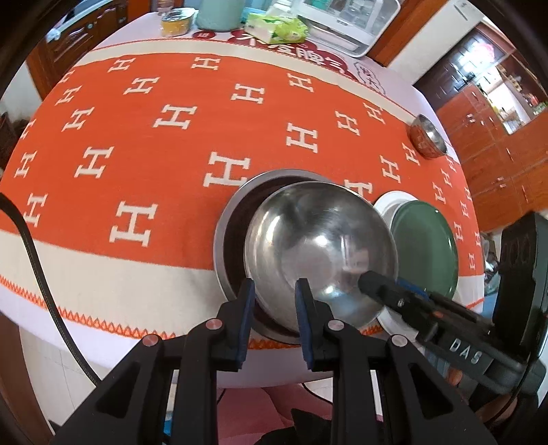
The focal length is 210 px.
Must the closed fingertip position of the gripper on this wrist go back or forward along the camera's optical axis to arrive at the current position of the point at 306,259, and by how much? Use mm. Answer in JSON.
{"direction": "forward", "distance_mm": 42}

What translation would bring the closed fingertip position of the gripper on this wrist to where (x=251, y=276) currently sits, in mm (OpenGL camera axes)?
(-14, 5, -13)

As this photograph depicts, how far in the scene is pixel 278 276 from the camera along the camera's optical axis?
15.9cm

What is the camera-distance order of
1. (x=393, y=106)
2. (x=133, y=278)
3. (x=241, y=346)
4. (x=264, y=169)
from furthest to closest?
(x=393, y=106) > (x=264, y=169) > (x=133, y=278) > (x=241, y=346)

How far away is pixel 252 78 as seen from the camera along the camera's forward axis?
0.923 ft

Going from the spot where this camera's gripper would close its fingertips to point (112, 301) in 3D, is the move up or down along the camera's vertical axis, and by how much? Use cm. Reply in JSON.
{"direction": "down", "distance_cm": 3.1}

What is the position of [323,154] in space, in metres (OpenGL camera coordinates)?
(0.071, 0.107, -0.272)

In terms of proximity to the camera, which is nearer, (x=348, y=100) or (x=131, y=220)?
(x=131, y=220)

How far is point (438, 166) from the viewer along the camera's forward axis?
0.40 metres

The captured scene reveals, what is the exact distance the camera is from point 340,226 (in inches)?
6.80

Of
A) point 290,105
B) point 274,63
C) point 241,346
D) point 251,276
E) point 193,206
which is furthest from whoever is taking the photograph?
point 274,63

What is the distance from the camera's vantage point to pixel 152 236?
0.596 feet

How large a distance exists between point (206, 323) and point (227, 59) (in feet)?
1.35

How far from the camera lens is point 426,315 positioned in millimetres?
89

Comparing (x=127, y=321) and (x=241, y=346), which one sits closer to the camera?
(x=241, y=346)

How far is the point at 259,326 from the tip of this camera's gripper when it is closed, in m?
0.04

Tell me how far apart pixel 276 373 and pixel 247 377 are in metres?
0.03

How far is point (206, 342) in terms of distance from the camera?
0.225 ft

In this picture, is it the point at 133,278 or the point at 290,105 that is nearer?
the point at 133,278

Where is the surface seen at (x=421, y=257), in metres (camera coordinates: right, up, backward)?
(0.212, -0.036, -0.245)

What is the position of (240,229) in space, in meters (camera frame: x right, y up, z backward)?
(-0.025, 0.002, -0.160)

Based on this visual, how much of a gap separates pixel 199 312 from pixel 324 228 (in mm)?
137

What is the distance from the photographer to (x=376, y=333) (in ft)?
0.73

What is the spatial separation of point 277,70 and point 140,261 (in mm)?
381

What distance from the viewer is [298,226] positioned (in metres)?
0.17

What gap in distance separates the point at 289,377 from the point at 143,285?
17.5 cm

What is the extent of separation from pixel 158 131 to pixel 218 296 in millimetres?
205
